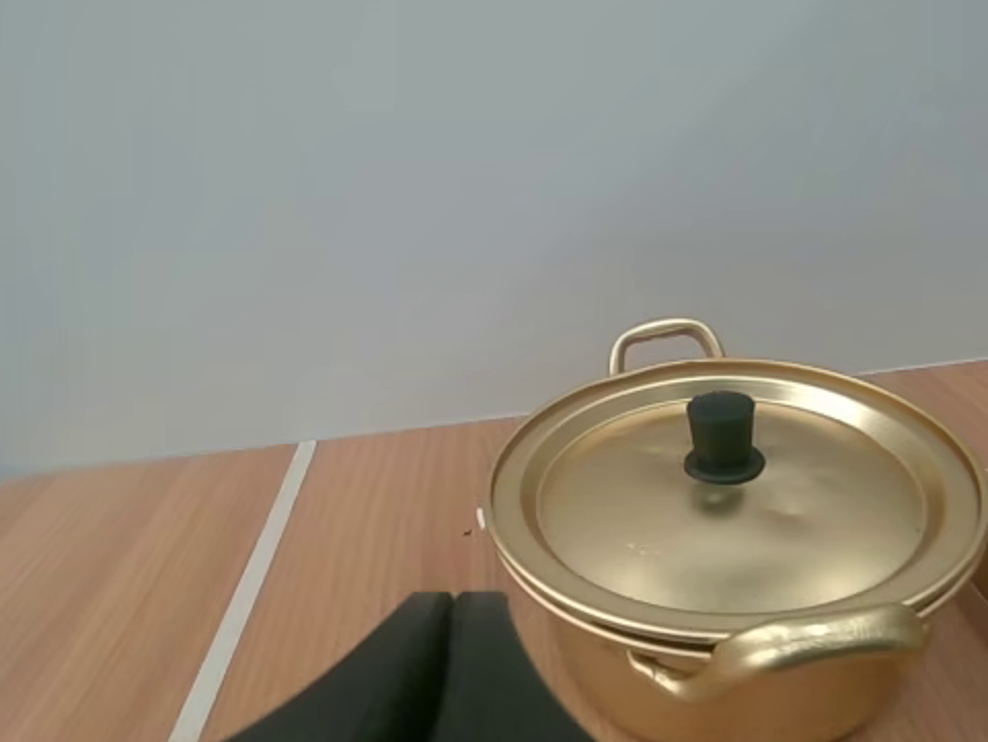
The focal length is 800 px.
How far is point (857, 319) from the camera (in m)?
0.475
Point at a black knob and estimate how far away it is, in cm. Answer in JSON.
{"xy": [724, 434], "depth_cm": 26.8}
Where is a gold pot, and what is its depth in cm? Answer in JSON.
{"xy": [744, 592], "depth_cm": 23.4}
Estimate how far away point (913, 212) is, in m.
0.441
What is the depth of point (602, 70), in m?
0.398
